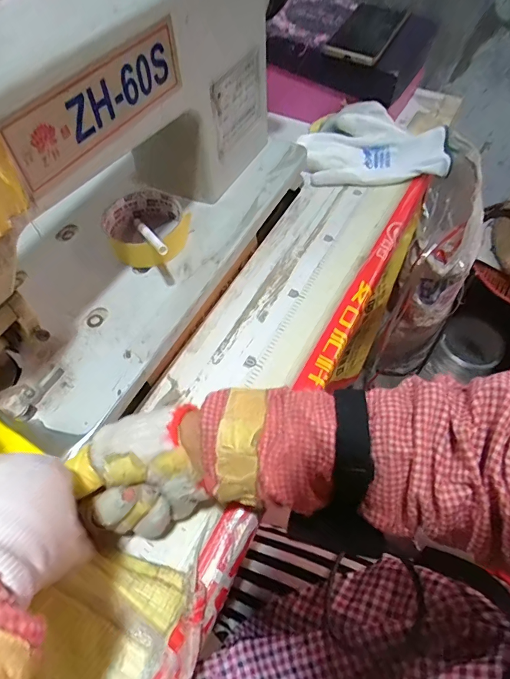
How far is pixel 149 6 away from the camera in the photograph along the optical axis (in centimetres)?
28.6

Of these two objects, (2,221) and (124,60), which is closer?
(2,221)

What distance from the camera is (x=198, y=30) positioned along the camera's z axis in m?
0.34

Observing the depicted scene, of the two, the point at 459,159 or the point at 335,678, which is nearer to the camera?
the point at 335,678

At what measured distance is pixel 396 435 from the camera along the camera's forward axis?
0.838 feet

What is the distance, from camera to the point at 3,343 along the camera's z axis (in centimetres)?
33.3

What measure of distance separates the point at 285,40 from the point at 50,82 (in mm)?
462

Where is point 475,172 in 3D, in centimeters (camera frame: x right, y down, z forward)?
(38.9, -29.6, 72.7)

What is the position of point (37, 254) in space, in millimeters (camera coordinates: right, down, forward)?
(-225, -88, 425)

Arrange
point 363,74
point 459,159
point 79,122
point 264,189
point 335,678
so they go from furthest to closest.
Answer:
point 459,159 → point 363,74 → point 264,189 → point 335,678 → point 79,122

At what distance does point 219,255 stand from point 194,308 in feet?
0.22

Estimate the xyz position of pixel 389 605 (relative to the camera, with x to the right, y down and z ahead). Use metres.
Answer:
(0.122, 0.242, 0.374)

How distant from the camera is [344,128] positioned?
0.58 meters

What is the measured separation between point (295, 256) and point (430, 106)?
43.6cm

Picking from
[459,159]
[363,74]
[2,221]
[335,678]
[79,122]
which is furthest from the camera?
[459,159]

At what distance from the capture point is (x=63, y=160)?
0.27m

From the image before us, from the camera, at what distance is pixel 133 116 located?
0.31 meters

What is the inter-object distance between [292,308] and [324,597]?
294 millimetres

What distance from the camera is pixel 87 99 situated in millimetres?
271

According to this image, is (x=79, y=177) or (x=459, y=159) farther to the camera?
(x=459, y=159)

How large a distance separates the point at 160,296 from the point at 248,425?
0.576ft

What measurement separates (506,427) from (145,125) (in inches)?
13.09

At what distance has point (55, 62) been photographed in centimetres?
24.7
